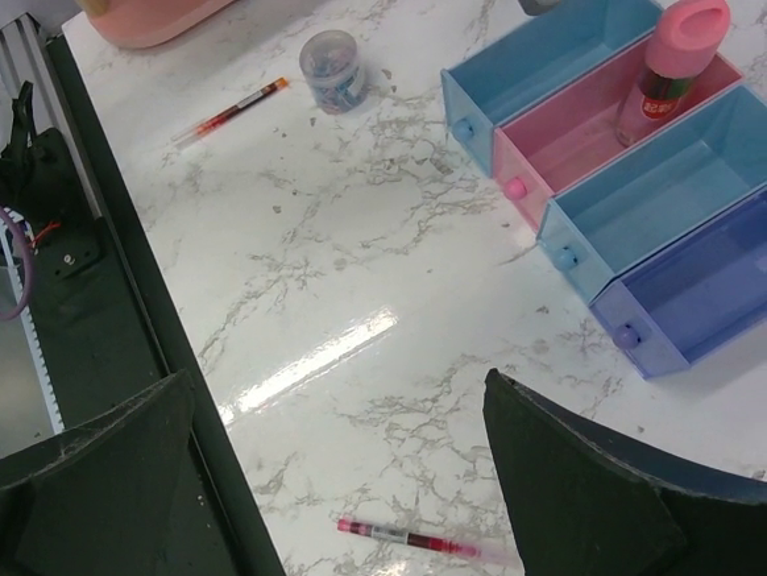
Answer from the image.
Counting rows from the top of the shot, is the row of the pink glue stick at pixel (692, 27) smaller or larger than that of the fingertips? The row number is smaller for the pink glue stick at pixel (692, 27).
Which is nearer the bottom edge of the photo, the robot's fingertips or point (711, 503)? Point (711, 503) is closer to the bottom edge than the robot's fingertips.
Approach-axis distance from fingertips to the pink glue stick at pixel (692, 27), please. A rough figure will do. That'd be 28 centimetres.
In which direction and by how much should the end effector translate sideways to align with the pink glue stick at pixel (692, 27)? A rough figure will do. For the pink glue stick at pixel (692, 27): 23 centimetres right.
